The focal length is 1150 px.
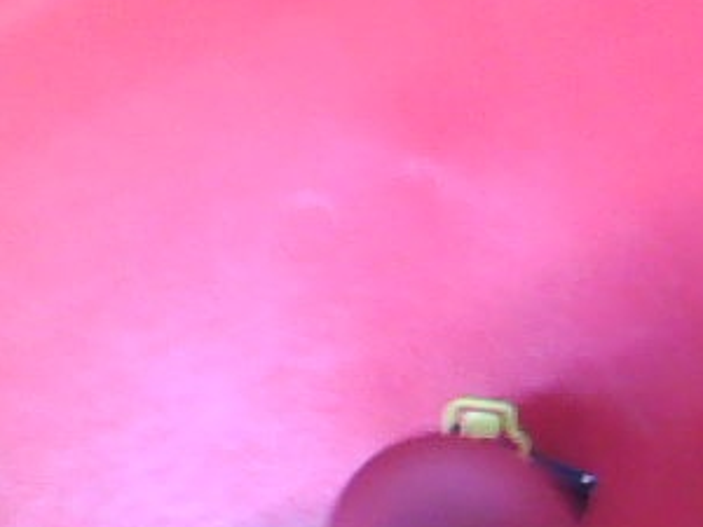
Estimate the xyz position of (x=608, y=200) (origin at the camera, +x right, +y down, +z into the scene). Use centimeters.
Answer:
(5.6, -1.4, 25.1)

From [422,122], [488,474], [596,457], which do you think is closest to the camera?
[488,474]

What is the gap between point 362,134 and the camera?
26.6 cm

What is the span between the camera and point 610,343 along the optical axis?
246 millimetres

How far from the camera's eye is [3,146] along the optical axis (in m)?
0.285

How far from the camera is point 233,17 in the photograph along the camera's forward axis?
27.8 cm

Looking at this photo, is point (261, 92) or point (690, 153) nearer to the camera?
point (690, 153)

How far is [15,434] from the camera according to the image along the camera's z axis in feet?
0.892

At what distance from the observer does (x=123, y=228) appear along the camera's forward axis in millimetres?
275

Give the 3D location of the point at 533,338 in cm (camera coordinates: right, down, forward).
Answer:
(3.9, 1.6, 25.0)

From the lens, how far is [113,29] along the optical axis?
28.4cm

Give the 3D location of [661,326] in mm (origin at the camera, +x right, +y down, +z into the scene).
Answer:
(65, 13, 244)

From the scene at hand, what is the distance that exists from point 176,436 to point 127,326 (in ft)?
0.092

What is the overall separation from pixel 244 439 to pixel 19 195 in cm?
8.2

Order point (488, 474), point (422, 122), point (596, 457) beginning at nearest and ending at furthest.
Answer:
point (488, 474)
point (596, 457)
point (422, 122)

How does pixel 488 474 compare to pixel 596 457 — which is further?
pixel 596 457

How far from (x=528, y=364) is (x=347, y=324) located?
0.133 feet

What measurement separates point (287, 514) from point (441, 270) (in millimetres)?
61

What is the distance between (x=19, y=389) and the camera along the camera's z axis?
27.3 cm

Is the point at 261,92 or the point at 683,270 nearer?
the point at 683,270

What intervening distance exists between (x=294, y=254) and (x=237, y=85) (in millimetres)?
44

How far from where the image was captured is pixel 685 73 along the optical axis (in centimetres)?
25.2
